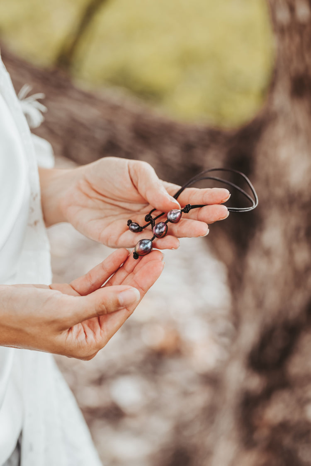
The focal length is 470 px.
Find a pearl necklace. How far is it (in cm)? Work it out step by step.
Pixel: (178, 213)
Endpoints: (134, 247), (247, 178)
Size in pixels = sqrt((247 - 134)^2 + (247 - 178)^2) = 132 px
Real size ≈ 12.5 cm
Distance = focal length * real size / size in pixels = 470 * 12.5 / 132 = 44.5 cm
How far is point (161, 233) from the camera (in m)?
0.44
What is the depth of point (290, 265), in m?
0.61
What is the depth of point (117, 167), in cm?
46.6
